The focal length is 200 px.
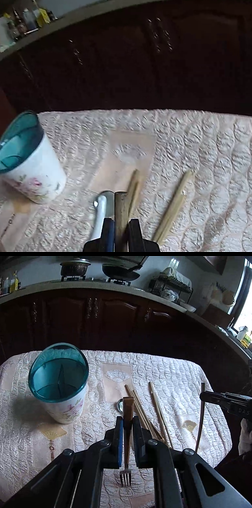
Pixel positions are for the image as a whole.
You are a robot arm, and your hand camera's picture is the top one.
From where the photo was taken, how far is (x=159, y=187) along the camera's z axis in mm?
295

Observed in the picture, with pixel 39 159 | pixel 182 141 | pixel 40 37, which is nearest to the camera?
pixel 39 159

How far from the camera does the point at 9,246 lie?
10.64 inches

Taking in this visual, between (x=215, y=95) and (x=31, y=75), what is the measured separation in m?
1.03

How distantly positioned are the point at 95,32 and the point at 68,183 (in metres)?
0.73

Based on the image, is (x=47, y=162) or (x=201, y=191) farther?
(x=47, y=162)

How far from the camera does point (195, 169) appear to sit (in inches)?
11.65

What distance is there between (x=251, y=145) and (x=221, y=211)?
4.56 inches

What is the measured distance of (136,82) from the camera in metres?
0.96

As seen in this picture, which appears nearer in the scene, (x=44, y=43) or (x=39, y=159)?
(x=39, y=159)

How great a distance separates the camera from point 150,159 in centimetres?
33.6

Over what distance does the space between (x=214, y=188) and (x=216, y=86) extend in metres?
0.67

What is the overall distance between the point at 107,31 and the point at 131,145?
26.03 inches

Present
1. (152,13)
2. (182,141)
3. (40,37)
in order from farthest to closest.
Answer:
(40,37) → (152,13) → (182,141)

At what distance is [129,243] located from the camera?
87 mm

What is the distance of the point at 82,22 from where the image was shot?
0.82 meters

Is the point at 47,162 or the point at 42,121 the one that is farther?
the point at 42,121

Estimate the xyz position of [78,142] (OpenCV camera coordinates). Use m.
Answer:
(-0.102, 0.035, 0.421)

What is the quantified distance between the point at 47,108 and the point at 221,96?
1.05m

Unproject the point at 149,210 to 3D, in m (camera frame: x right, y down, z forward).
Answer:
(0.035, 0.120, 0.271)

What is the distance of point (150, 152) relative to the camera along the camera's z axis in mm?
341

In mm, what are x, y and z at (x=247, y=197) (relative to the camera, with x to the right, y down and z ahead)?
(176, 92, 236)

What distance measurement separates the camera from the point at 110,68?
3.130ft
